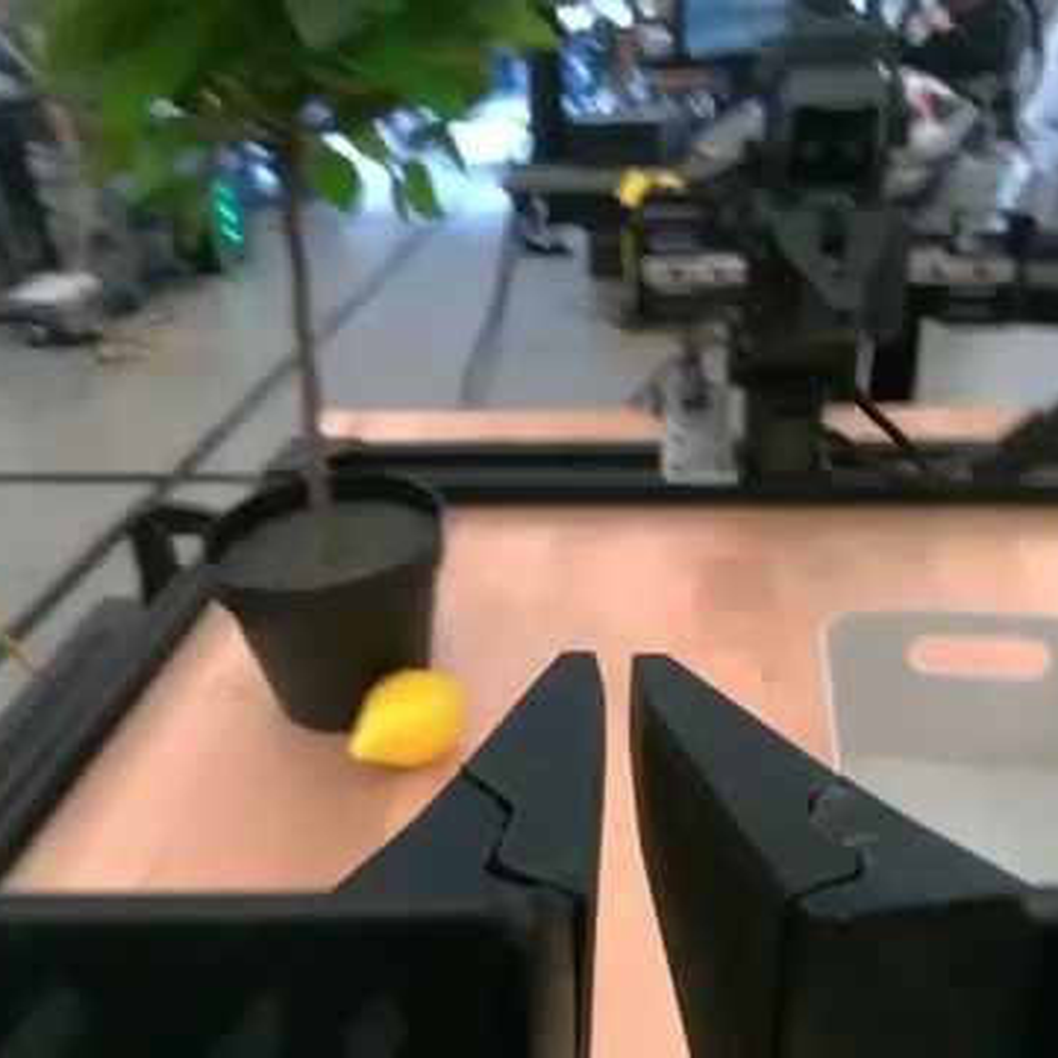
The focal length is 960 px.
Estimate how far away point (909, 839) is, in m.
0.06
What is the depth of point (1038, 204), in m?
0.99
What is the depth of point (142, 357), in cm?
377.1
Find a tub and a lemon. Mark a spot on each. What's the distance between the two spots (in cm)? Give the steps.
Tub: at (997, 706), depth ≈ 41.3 cm
Lemon: at (404, 721), depth ≈ 44.1 cm
Gap in the image plane ≈ 26.3 cm
Depth gap = 44.1 − 41.3 = 2.8 cm
Distance = √(gap in the image plane² + depth gap²) = √(26.3² + 2.8²) = 26.4 cm
